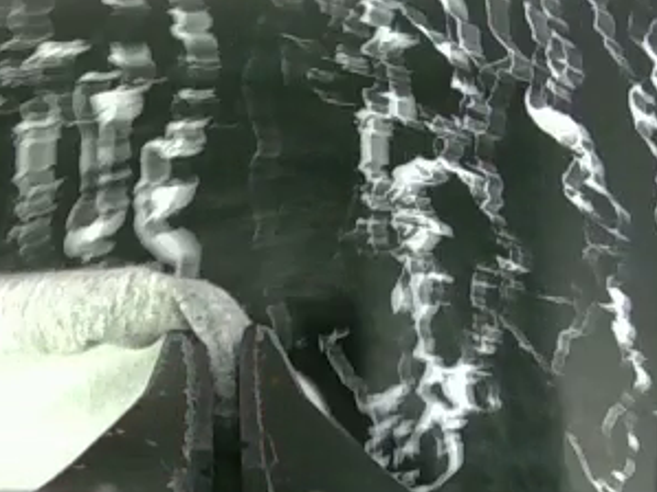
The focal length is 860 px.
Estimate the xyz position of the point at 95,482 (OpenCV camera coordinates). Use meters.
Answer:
(-0.023, 0.023, 0.082)

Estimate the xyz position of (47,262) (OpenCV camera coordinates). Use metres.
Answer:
(-0.155, 0.009, 0.461)

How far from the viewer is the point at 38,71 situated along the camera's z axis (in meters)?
0.47

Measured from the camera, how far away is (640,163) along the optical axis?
474 millimetres

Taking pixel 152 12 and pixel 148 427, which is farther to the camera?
pixel 152 12

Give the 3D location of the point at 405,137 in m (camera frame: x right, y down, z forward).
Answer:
(0.041, -0.059, 0.473)

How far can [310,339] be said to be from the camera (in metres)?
0.46

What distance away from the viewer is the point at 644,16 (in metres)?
0.48

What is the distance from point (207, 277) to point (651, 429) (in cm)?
24.3

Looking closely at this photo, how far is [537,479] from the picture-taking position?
45.5 cm

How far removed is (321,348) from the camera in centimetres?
45.9

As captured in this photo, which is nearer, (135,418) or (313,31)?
(135,418)

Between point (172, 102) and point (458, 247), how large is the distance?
175mm

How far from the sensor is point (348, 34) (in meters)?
0.48

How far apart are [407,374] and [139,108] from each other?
20.5 cm

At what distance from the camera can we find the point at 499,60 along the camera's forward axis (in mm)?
479

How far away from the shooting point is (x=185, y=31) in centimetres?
47.7

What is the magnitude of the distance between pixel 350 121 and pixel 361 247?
0.07m

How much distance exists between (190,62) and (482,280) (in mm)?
199

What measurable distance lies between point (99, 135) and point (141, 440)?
39.9 cm

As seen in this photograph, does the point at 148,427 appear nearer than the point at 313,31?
Yes
